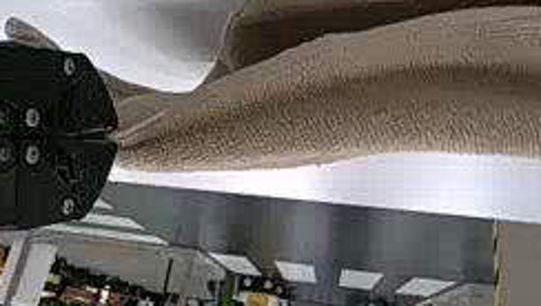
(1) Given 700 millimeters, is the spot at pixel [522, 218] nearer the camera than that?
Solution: Yep.
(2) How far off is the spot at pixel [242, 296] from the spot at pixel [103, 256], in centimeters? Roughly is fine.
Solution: 247 centimeters.
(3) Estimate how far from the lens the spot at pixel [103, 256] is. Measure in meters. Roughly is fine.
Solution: 8.13 meters.
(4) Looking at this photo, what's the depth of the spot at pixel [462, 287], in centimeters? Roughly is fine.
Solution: 650 centimeters.
